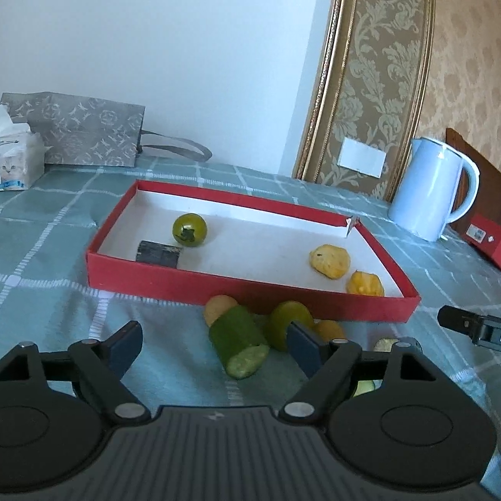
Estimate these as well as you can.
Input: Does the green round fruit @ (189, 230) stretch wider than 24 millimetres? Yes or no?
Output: yes
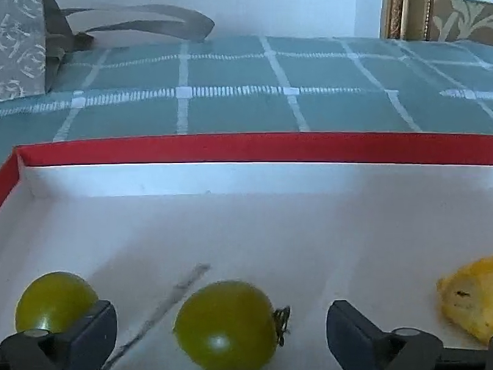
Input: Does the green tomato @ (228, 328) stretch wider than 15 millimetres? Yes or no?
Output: yes
